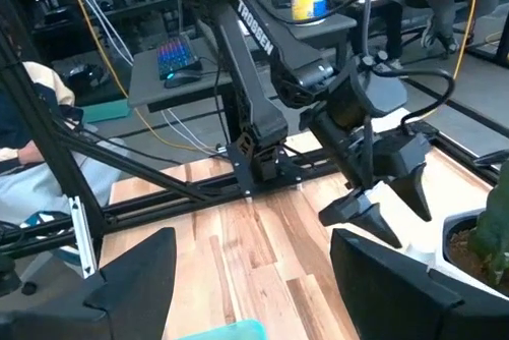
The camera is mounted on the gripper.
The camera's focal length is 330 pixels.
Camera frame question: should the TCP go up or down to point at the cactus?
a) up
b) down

b

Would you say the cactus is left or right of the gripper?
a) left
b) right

b

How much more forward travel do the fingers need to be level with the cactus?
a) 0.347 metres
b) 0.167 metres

b

